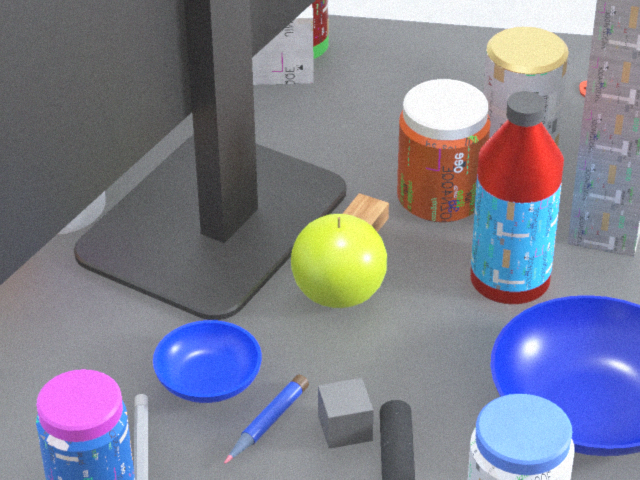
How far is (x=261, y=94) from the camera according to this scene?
164.1 centimetres

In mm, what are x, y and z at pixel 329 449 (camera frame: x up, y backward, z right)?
(-162, -1286, 7)

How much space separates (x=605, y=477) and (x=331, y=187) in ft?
1.30

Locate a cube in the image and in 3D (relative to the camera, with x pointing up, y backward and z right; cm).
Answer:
[345, 413], at (-13.2, -126.6, 1.9)

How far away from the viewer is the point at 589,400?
1.32 meters

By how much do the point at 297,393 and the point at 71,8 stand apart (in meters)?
0.36

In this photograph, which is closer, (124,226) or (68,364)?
(68,364)

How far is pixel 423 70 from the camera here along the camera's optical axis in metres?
1.67

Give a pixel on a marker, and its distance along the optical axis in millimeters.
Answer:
[269, 415], 1296 millimeters

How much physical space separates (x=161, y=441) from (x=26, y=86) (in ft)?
1.00

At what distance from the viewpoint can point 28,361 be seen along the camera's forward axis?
1.36 m

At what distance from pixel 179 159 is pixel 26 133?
0.37m

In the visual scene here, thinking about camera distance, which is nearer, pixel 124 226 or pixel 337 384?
pixel 337 384

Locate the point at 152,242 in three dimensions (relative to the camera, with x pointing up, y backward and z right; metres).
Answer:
(-0.002, -1.458, -0.147)

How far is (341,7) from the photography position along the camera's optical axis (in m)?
3.30

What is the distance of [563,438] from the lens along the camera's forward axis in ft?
3.74

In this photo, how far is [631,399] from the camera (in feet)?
4.33

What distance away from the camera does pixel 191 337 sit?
1.36 m

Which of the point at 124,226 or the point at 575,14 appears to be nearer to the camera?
the point at 124,226
